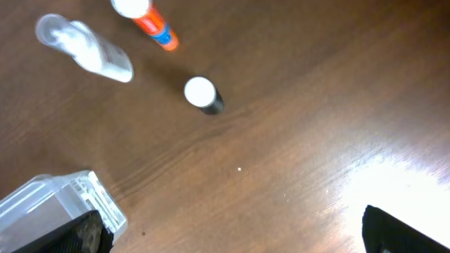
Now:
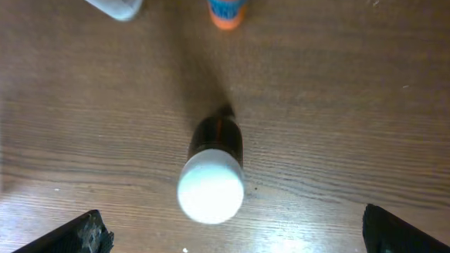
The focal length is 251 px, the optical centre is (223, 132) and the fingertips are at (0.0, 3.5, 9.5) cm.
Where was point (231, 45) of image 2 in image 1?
[182, 54]
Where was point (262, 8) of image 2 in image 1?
[182, 27]
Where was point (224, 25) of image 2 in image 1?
[171, 46]
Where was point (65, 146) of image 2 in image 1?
[145, 158]
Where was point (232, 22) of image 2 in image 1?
[173, 41]
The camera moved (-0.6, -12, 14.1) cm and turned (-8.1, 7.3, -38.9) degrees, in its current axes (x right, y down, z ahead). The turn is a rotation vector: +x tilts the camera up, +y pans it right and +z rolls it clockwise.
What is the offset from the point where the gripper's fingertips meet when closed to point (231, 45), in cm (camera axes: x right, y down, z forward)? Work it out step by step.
Same point in image 1: (182, 54)
Lens distortion: small
With the camera's turn undone = (182, 54) rotated by (8.1, -7.3, 38.9) degrees = (223, -6)
Disparity in y = -6 - 45 = -51 px
Pixels from centre = -6 - 132 = -138 px
Depth = (focal length × move down - pixels from centre × move ahead) / disparity = (251 × (-12) - (-138) × 14.1) / (-51) = (-3012 - (-1945.8)) / (-51) = -1066.2 / (-51) = 20.9 cm
Right of the camera = (x - centre x) × depth / focal length = (231 - 223) × 20.9 / 251 = 0.7 cm
Down from the camera = (y - centre y) × depth / focal length = (45 - 132) × 20.9 / 251 = -7.2 cm
From the fingertips = (right, down, depth) - fingertips = (0.7, -7.2, 20.9) - (0.0, 3.5, 9.5) = (0.7, -10.7, 11.4) cm
Between the fingers? no
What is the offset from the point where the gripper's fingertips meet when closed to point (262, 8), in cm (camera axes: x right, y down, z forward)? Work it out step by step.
Same point in image 1: (182, 27)
Lens distortion: small
With the camera's turn undone = (182, 27) rotated by (8.1, -7.3, 38.9) degrees = (241, -30)
Disparity in y = -30 - 8 = -38 px
Pixels from centre = -30 - 132 = -162 px
Depth = (focal length × move down - pixels from centre × move ahead) / disparity = (251 × (-12) - (-162) × 14.1) / (-38) = (-3012 - (-2284.2)) / (-38) = -727.8 / (-38) = 19.2 cm
Right of the camera ≈ 3.1 cm
Down from the camera ≈ -9.6 cm
From the fingertips = (right, down, depth) - fingertips = (3.1, -9.6, 19.2) - (0.0, 3.5, 9.5) = (3.1, -13.1, 9.7) cm
Between the fingers? no
